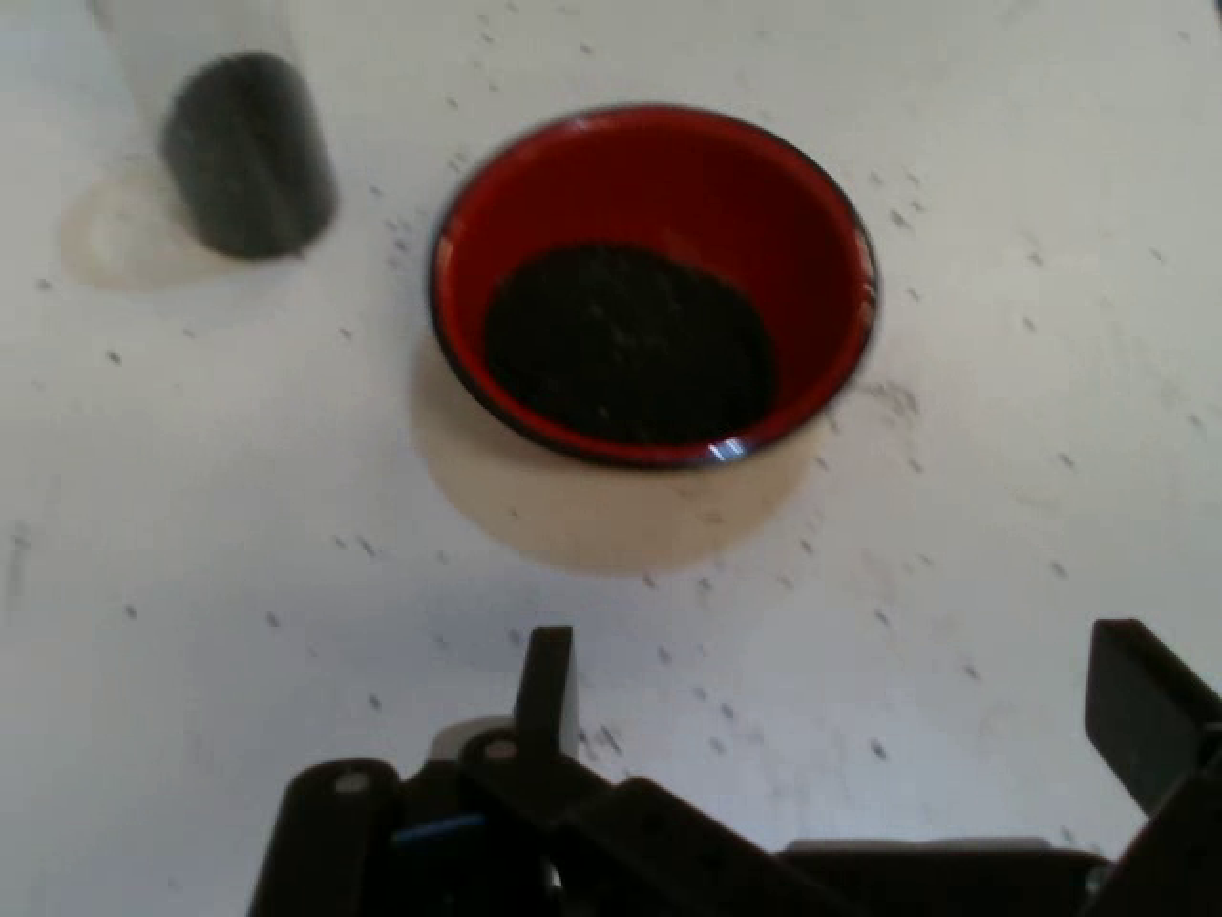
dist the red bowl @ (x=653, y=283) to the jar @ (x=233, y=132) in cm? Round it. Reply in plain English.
The distance is about 16 cm.
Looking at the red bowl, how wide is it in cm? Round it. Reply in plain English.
roughly 15 cm
